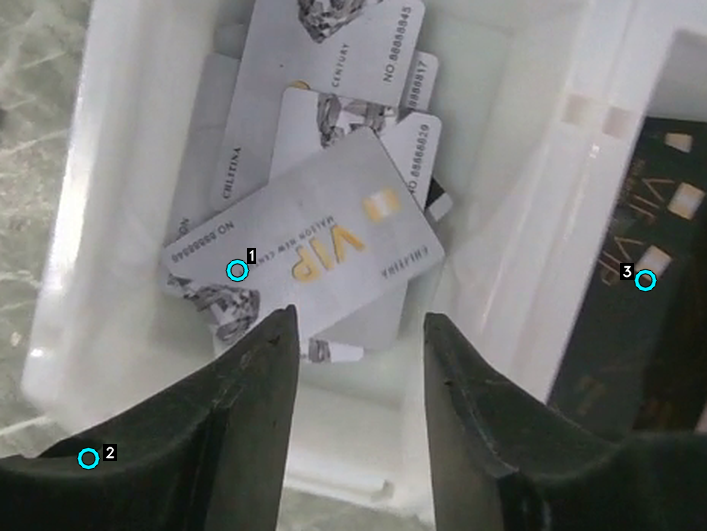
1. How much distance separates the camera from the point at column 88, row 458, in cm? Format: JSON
{"result_cm": 6.8}
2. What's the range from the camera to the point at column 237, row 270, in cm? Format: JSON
{"result_cm": 23.5}
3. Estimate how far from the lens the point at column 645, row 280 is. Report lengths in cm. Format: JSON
{"result_cm": 23.5}
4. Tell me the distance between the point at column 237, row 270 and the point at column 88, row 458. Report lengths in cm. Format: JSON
{"result_cm": 16.8}
